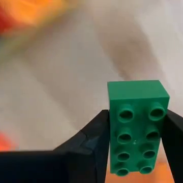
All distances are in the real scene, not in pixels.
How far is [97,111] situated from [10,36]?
0.134m

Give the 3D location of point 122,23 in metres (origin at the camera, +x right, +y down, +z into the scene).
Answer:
(0.034, -0.074, 0.177)

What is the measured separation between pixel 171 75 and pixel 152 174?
0.142 meters

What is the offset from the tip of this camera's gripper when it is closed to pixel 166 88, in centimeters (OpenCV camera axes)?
(6.6, -2.3, 8.9)

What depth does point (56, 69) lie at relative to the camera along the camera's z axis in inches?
8.19

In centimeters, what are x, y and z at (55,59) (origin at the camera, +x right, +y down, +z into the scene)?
(-4.1, -3.8, 20.4)

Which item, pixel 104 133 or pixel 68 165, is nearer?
pixel 68 165

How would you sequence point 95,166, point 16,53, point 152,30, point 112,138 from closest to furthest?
point 95,166, point 112,138, point 152,30, point 16,53

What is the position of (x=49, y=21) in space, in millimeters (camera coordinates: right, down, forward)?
(-45, -76, 186)

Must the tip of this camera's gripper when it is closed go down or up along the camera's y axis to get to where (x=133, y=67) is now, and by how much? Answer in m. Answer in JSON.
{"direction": "up", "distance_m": 0.048}

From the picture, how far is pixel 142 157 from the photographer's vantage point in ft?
0.340

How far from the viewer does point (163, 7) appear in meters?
0.164

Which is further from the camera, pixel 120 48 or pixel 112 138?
pixel 120 48

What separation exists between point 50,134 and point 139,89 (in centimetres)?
18.6

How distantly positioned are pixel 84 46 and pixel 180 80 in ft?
0.405

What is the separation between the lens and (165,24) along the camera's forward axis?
0.169m

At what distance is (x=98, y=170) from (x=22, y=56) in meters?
0.177

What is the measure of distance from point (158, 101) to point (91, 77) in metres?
0.127

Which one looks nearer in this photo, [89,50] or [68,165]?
[68,165]

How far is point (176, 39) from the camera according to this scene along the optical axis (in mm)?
173

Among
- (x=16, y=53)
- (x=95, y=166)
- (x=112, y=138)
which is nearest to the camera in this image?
(x=95, y=166)

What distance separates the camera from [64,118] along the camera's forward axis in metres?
0.233

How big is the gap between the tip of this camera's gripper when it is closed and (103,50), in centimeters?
10.8

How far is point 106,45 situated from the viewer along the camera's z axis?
0.188 meters

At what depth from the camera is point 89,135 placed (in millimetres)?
70

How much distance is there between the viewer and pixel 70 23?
18.6cm

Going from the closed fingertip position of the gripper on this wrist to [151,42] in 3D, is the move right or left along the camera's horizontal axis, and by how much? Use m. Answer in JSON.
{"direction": "right", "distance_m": 0.040}
